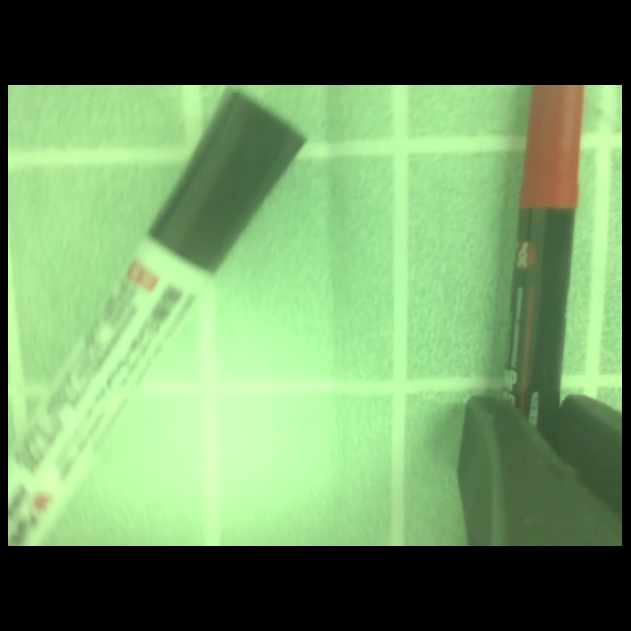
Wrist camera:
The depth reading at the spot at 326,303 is 119mm.
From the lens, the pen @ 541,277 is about 107mm away.
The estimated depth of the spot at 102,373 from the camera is 109mm.
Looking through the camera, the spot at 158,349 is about 111mm away.
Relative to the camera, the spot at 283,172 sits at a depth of 113mm.
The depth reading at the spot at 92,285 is 119mm.
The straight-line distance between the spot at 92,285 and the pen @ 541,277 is 88mm.
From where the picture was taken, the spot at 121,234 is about 117mm away.
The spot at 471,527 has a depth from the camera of 110mm.
